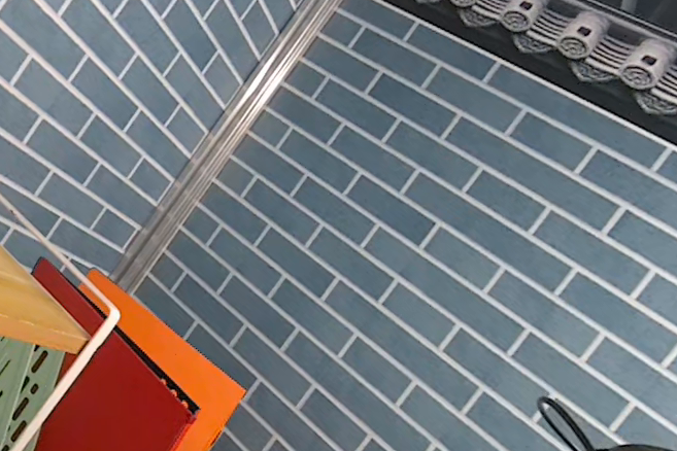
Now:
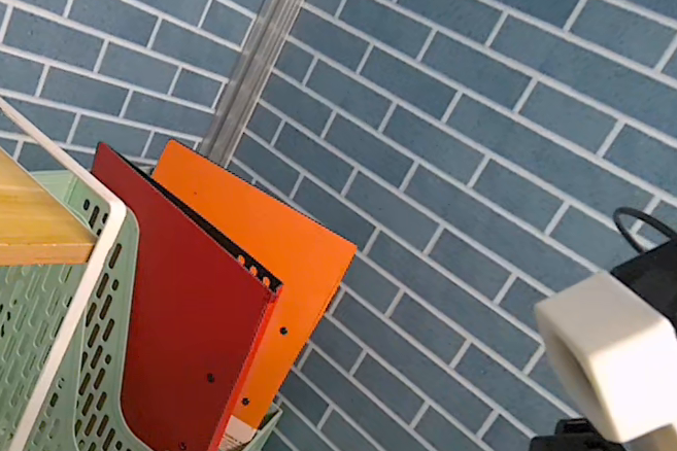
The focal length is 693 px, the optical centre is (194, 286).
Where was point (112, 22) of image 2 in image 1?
[61, 157]
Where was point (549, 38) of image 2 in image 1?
[409, 251]
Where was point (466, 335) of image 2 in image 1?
out of view
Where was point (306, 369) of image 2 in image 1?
out of view
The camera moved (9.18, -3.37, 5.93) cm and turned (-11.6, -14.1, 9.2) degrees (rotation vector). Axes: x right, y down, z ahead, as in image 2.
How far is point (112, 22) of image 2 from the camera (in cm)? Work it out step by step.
Match in image 1: (61, 157)
Lens distortion: small, but non-square pixels can throw off triangulation
Depth ~ 73.7 cm
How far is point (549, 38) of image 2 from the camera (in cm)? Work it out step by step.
Match in image 1: (409, 251)
Lens distortion: small, but non-square pixels can throw off triangulation
Depth ~ 69.2 cm
